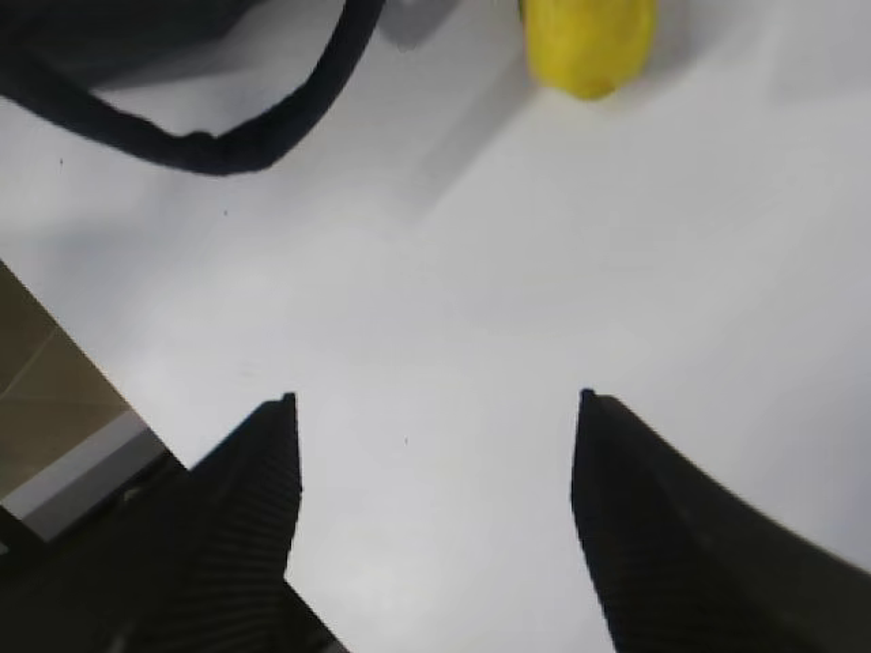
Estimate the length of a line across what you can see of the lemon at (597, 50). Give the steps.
True span ≈ 3.9 cm
Opposite edges: (527, 50), (649, 50)
Span in pixels = 649 − 527 = 122 px
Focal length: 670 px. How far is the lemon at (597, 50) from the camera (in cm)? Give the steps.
Distance = focal length × true span / span in pixels = 670 × 3.9 / 122 = 21.4 cm
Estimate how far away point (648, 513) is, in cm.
8.6
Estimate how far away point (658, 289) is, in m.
0.246
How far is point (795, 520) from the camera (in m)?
0.240
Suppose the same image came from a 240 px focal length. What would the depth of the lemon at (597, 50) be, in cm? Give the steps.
Distance = focal length × true span / span in pixels = 240 × 3.9 / 122 = 7.7 cm
